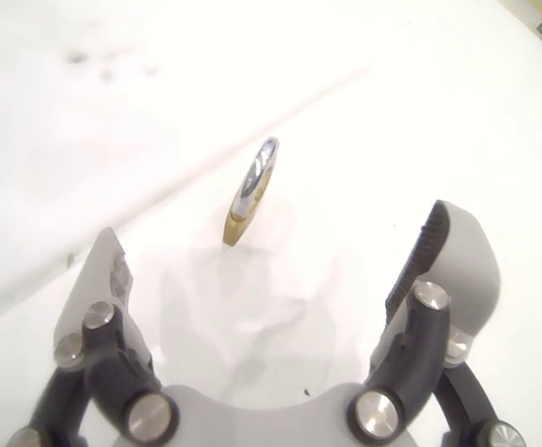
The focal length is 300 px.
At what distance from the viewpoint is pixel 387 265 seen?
189mm

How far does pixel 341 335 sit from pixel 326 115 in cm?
15.1

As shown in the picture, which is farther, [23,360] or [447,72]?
[447,72]

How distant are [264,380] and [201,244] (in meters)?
0.079

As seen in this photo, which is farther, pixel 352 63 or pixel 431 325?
pixel 352 63

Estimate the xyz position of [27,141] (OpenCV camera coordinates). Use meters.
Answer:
(-0.142, -0.048, 0.169)

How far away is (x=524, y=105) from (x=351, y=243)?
243 millimetres

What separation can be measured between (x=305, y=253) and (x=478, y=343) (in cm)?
12.6

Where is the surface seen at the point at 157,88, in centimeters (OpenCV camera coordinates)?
(-7.5, -8.9, 19.5)

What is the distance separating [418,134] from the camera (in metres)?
0.229

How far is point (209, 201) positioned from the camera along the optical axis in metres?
0.179

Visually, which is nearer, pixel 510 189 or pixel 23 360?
pixel 23 360

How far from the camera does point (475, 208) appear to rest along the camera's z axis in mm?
217

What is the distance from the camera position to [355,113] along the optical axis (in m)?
0.223

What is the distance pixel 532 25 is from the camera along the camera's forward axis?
1378 millimetres

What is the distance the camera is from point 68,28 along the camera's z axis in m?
0.197

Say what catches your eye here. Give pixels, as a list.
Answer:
- small padlock (249, 200)

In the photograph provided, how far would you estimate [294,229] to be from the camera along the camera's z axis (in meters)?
0.185
